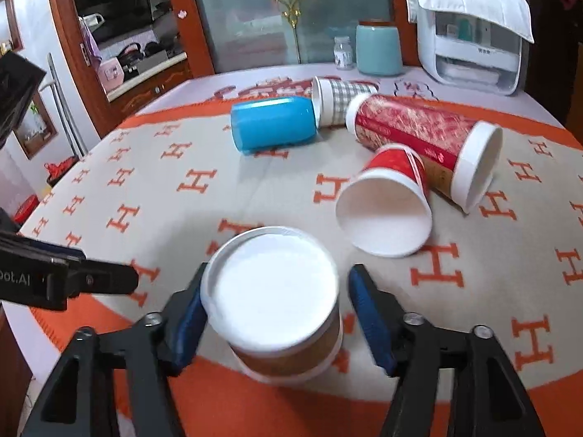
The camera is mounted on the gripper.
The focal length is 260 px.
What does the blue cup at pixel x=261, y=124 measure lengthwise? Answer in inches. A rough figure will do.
~4 in
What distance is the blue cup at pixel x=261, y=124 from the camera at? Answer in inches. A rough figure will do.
~12 in
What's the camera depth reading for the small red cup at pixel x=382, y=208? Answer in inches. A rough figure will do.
~7 in
